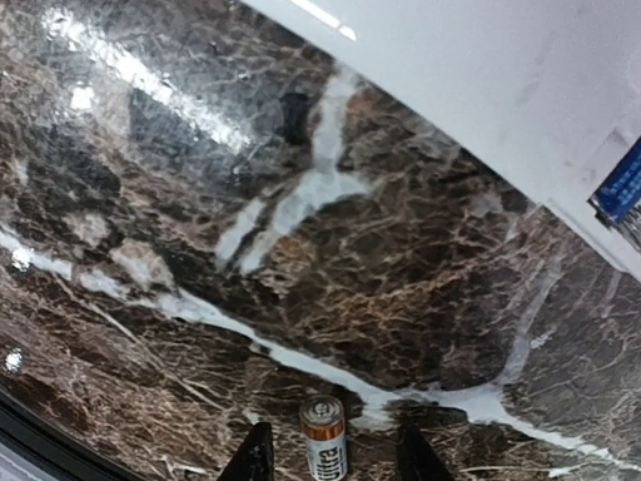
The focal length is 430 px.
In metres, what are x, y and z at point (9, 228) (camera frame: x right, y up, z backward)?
(-0.073, 0.002, -0.082)

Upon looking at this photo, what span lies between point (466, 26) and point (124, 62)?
0.053 meters

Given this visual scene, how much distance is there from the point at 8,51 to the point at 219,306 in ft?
0.221

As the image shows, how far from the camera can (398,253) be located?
7.6 centimetres

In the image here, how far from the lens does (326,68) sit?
60 millimetres

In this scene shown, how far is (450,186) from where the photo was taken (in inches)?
2.69

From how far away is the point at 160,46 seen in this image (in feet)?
0.198

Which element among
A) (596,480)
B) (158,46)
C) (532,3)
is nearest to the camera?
(532,3)

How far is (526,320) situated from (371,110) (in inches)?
2.12

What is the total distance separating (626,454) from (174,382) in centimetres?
14.7

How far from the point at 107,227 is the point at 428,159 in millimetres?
62

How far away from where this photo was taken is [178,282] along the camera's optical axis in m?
0.084

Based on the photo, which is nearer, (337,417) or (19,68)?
(19,68)

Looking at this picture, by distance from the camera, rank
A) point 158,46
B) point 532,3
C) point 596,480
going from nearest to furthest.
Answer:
point 532,3, point 158,46, point 596,480

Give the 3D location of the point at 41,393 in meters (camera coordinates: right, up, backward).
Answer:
(-0.093, -0.052, -0.116)

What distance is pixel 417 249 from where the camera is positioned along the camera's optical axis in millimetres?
75

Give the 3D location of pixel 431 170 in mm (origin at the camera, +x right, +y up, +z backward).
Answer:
(18, 11, -67)

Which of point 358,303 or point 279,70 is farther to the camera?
point 358,303

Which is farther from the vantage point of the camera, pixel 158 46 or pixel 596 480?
pixel 596 480

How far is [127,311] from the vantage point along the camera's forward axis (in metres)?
0.090

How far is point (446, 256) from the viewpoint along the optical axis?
75 millimetres

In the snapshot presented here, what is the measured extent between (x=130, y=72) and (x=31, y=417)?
0.138 meters

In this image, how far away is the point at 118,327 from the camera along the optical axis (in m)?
0.093
